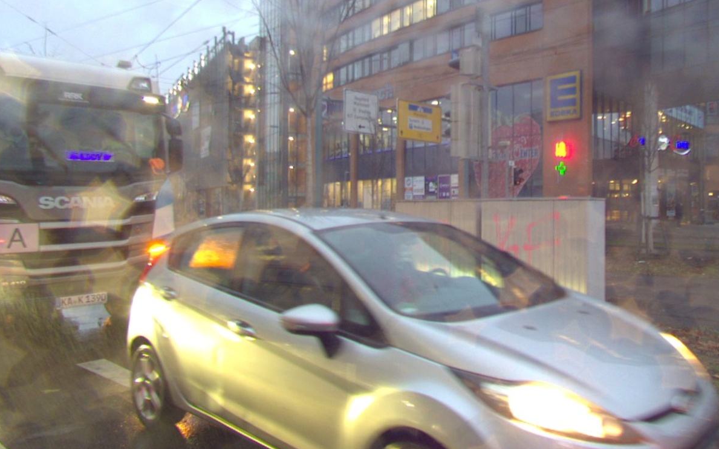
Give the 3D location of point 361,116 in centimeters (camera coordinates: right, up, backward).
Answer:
(14, 533, -3048)

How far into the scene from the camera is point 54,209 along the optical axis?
6592 millimetres

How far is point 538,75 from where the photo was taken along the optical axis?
39790mm

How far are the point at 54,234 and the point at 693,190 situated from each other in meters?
45.1

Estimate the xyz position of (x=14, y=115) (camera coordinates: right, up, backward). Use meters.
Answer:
(-4.32, 1.35, -7.98)

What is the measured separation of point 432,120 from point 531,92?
1073cm

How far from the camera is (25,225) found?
6446 mm

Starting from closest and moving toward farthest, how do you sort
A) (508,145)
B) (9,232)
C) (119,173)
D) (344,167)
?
1. (9,232)
2. (119,173)
3. (508,145)
4. (344,167)

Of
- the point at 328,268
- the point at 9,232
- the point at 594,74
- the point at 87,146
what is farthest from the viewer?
the point at 594,74

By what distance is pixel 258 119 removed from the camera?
78.0 m

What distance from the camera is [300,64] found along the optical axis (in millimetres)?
8224

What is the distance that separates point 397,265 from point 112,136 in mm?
5586

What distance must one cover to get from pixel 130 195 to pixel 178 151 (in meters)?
0.90

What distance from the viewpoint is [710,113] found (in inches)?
2437

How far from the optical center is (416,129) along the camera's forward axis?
3327cm

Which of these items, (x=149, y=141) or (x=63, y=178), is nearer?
(x=63, y=178)

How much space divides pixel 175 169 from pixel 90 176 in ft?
4.40

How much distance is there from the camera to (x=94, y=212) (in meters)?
6.85

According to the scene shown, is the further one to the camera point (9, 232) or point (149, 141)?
point (149, 141)

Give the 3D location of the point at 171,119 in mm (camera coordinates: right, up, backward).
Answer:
(-2385, 1310, -7920)

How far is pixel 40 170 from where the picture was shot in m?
6.53

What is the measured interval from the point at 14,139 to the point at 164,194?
7.25 ft

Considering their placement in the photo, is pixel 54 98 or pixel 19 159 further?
pixel 19 159
